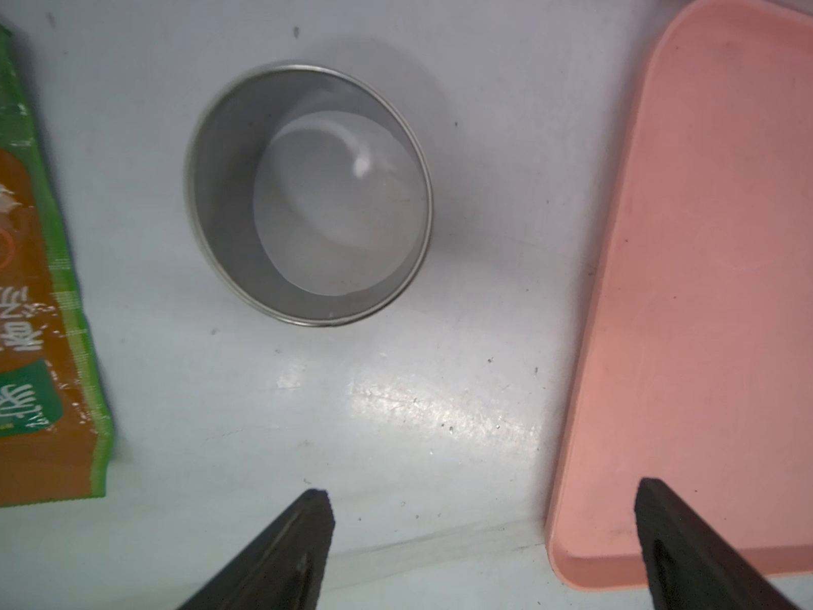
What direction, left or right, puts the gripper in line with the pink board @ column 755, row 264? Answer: right
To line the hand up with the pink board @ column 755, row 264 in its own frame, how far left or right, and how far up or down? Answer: 150 mm right and 27 mm up
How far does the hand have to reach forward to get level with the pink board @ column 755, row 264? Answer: 99 mm
